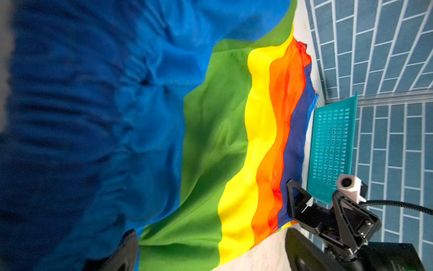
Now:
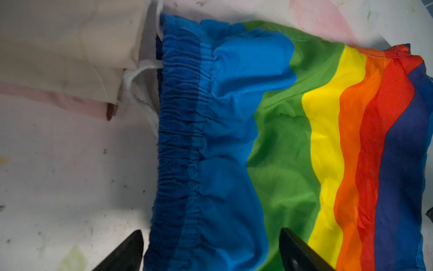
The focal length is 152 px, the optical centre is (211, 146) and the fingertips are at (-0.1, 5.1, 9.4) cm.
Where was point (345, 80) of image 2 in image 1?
[274, 53]
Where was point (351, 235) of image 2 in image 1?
[265, 194]
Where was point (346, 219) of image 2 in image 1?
[263, 179]
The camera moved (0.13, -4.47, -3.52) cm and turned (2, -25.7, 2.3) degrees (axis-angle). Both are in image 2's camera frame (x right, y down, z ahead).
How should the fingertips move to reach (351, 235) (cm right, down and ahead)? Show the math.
In image 1: (265, 194)
Lens distortion: small
With the camera's turn undone = (265, 194) rotated by (-2, 25.7, -2.3) degrees = (369, 213)
Disparity in y = 213 - 235 = -22 px
Pixels from centre = 213 - 146 = 67 px
Depth = (focal length · move down - pixels from centre · move ahead) / disparity = (152 · (-4.47) - 67 · (-3.52)) / (-22) = (-679.44 - (-235.84)) / (-22) = -443.6 / (-22) = 20.2 cm
Right of the camera ≈ 18.9 cm
Down from the camera ≈ 11.1 cm
From the fingertips = (right, down, depth) - fingertips = (18.9, 11.1, 20.2) - (-0.1, 5.1, 9.4) = (19.0, 6.0, 10.8) cm
If I closed now, would that point be between the fingertips? no
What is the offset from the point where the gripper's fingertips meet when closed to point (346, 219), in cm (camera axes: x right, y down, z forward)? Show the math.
In image 1: (263, 179)
Lens distortion: small
With the camera's turn undone = (263, 179) rotated by (-2, 25.7, -2.3) degrees = (364, 192)
Disparity in y = 192 - 219 = -27 px
Pixels from centre = 192 - 146 = 46 px
Depth = (focal length · move down - pixels from centre · move ahead) / disparity = (152 · (-4.47) - 46 · (-3.52)) / (-27) = (-679.44 - (-161.92)) / (-27) = -517.52 / (-27) = 19.2 cm
Right of the camera ≈ 17.2 cm
Down from the camera ≈ 8.5 cm
From the fingertips = (right, down, depth) - fingertips = (17.2, 8.5, 19.2) - (-0.1, 5.1, 9.4) = (17.3, 3.4, 9.8) cm
If I closed now, would that point be between the fingertips? no
